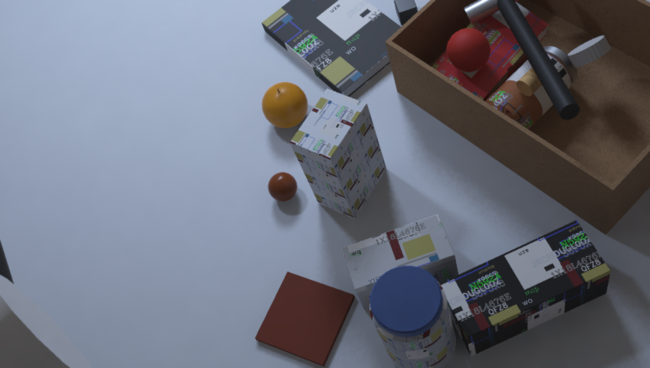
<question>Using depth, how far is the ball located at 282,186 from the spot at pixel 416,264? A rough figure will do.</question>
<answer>approx 25 cm</answer>
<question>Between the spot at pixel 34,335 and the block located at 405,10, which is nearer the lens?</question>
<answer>The nearer one is the spot at pixel 34,335.</answer>
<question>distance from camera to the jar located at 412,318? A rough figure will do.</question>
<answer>It's roughly 90 cm from the lens.</answer>
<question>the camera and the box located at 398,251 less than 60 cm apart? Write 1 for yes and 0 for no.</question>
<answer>0</answer>
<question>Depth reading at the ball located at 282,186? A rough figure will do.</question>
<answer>Close to 116 cm.</answer>
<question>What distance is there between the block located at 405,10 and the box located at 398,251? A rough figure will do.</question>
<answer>About 44 cm, straight-line.</answer>
